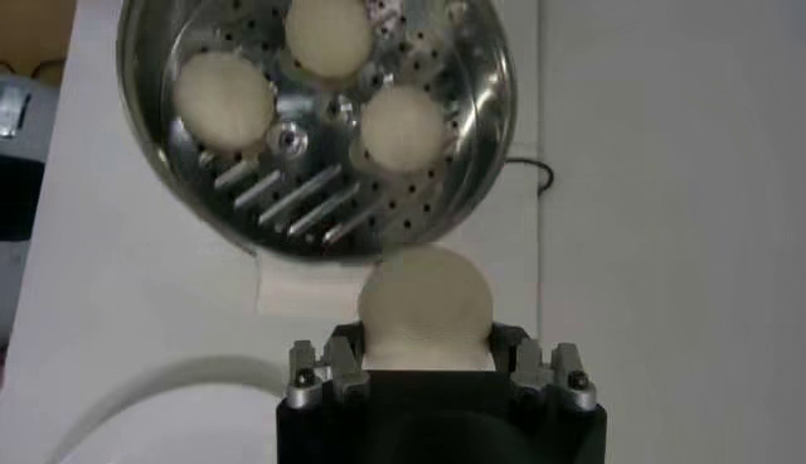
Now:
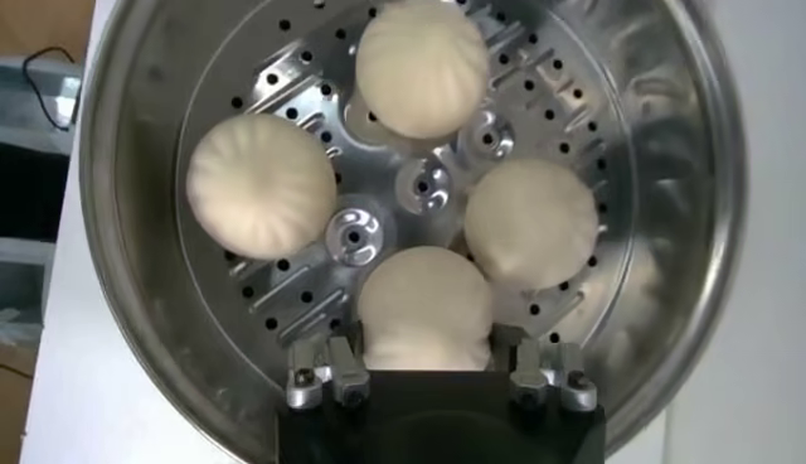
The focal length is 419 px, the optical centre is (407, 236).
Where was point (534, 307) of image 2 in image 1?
[412, 187]
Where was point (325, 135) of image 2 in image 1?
[266, 75]
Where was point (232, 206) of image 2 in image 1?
[206, 101]
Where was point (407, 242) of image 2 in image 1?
[325, 144]
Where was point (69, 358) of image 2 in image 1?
[52, 277]
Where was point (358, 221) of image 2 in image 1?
[289, 129]
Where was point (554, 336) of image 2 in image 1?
[427, 207]
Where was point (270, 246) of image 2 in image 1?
[230, 132]
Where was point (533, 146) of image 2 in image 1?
[405, 84]
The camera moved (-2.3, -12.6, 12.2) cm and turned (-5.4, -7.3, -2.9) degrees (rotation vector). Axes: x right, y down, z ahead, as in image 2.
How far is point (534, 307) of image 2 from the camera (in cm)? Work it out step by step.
Match in image 1: (412, 187)
Lens distortion: small
Without the rotation = (412, 187) rotated by (5.4, 7.3, 2.9) degrees = (470, 147)
Shift in y = 147 − 307 = -160 px
Pixels from centre = 147 − 236 = -89 px
Depth = (focal length × move down − pixels from centre × move ahead) / shift = (419 × (-12.6) − (-89) × 12.2) / (-160) = (-5279.4 − (-1085.8)) / (-160) = -4193.6 / (-160) = 26.2 cm
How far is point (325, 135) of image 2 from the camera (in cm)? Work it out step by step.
Match in image 1: (266, 75)
Lens distortion: small
Without the rotation = (266, 75) rotated by (5.4, 7.3, 2.9) degrees = (328, 28)
Shift in y = 28 − 135 = -107 px
Pixels from centre = 28 − 236 = -208 px
Depth = (focal length × move down − pixels from centre × move ahead) / shift = (419 × (-12.6) − (-208) × 12.2) / (-107) = (-5279.4 − (-2537.6)) / (-107) = -2741.8 / (-107) = 25.6 cm
